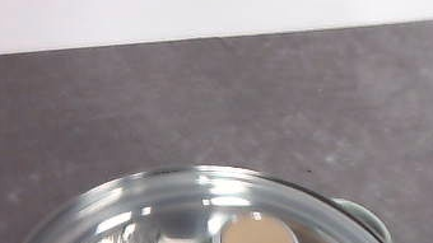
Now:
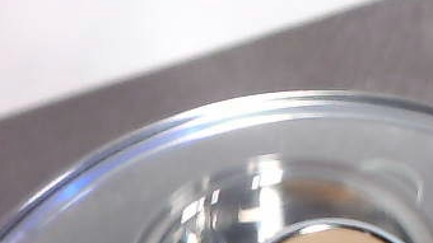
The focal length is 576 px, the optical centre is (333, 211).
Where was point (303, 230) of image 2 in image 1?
moved
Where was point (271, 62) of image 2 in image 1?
[193, 72]
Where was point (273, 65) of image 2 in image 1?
[194, 75]
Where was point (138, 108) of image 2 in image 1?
[20, 93]
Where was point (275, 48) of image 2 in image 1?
[198, 58]
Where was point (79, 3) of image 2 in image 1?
out of view
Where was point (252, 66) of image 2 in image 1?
[170, 72]
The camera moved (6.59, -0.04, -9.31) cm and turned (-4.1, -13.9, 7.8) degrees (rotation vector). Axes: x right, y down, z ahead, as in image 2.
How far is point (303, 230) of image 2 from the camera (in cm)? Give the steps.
In image 1: it moved, so can't triangulate
Estimated depth ≈ 11.4 cm
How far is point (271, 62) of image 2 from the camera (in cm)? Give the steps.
In image 1: (193, 72)
Lens distortion: small
Without the rotation = (193, 72) rotated by (4.1, 13.9, -7.8) degrees = (314, 44)
Parallax in x = 314 − 271 = 43 px
Pixels from centre = 314 − 333 = -19 px
Depth = (focal length × move right − pixels from centre × move ahead) / parallax = (576 × 6.59 − (-19) × (-9.31)) / 43 = (3795.84 − 176.89) / 43 = 3618.95 / 43 = 84.2 cm
